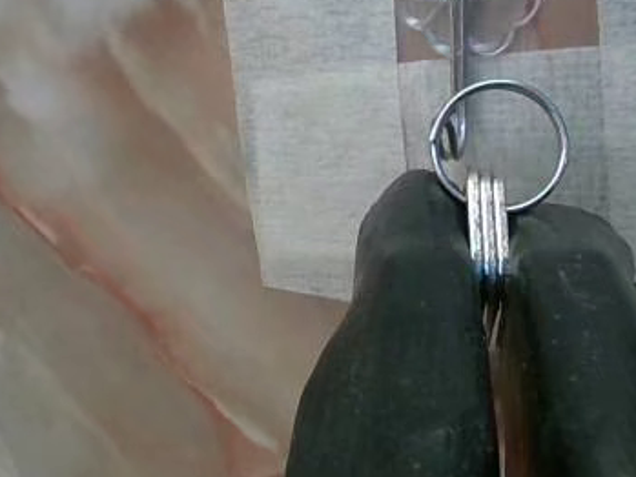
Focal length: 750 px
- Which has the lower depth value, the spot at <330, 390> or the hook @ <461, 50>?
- the spot at <330, 390>
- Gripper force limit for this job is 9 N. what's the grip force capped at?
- 9 N
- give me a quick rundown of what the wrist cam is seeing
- Two dark gripper fingers are closed around a small bundle of thin metal pieces attached to a round ring. The ring is up by a metal hook, with pale tape-like strips behind it. The background is a marbled surface with reddish veins.
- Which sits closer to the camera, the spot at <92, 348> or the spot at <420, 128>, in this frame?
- the spot at <420, 128>
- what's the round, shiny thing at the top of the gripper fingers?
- a metal key ring
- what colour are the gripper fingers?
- black
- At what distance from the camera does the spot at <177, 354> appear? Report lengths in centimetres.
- around 16 centimetres
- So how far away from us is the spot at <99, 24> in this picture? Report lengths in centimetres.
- around 14 centimetres
